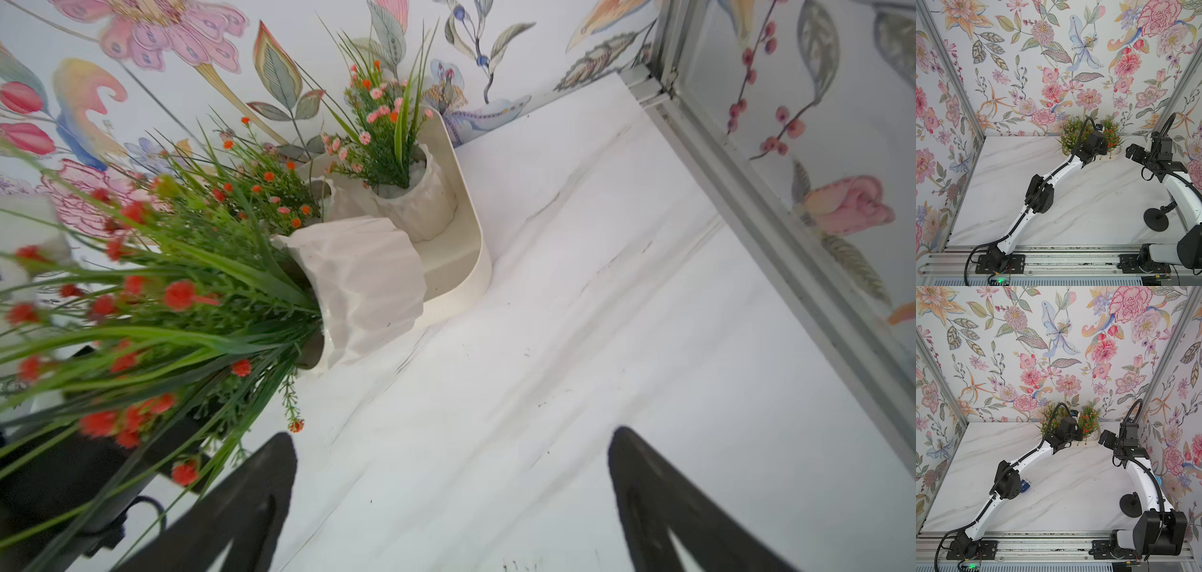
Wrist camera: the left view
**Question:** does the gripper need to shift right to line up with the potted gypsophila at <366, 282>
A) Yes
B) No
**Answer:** B

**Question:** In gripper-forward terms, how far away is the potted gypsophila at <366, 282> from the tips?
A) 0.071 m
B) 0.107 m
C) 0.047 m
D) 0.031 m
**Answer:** B

